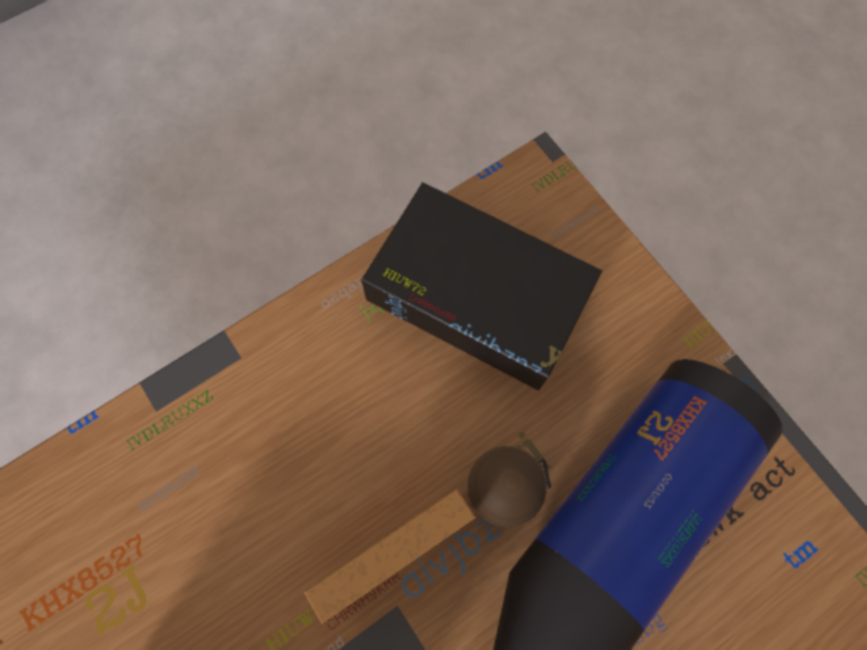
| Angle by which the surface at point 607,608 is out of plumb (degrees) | 78° |
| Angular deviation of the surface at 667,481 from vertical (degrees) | 81° |
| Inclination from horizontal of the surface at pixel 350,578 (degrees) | 0° |
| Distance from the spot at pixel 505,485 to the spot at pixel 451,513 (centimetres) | 3.8 cm |
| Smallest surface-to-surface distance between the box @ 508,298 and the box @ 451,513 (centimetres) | 7.8 cm |
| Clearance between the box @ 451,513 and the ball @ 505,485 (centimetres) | 0.5 cm |
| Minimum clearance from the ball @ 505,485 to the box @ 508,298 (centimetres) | 4.0 cm |
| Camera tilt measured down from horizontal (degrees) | 72° |
